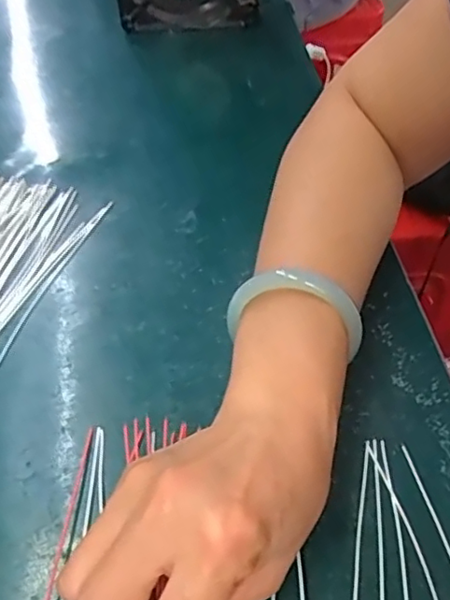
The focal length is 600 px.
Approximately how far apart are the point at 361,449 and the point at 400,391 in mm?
45

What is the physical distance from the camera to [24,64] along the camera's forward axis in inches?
21.85

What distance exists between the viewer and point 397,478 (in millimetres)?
291

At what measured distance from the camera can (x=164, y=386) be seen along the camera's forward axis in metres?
0.331

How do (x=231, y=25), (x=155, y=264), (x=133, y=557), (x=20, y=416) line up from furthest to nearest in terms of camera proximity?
(x=231, y=25) → (x=155, y=264) → (x=20, y=416) → (x=133, y=557)

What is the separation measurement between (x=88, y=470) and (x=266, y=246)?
0.149m

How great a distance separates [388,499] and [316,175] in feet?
0.587

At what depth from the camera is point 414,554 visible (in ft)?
0.863

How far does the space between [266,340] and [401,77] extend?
172 mm

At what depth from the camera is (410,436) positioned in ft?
1.009

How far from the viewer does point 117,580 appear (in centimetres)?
20.4

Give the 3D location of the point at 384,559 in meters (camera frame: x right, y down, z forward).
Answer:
(0.074, 0.121, 0.263)

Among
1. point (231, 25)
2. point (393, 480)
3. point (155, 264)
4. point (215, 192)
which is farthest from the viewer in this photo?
point (231, 25)

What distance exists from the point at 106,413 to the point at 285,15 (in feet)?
1.507

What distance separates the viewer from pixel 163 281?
382mm

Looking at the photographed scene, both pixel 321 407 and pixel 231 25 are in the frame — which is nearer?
pixel 321 407

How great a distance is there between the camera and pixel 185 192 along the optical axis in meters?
0.439

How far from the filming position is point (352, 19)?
46.08 inches

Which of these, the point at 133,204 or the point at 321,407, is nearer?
the point at 321,407

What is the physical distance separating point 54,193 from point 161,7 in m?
0.231

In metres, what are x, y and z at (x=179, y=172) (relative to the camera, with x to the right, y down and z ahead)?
(-0.031, -0.089, 0.455)

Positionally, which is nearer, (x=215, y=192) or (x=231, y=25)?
(x=215, y=192)

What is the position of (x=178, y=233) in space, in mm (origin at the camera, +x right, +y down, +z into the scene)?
(-29, -42, 411)
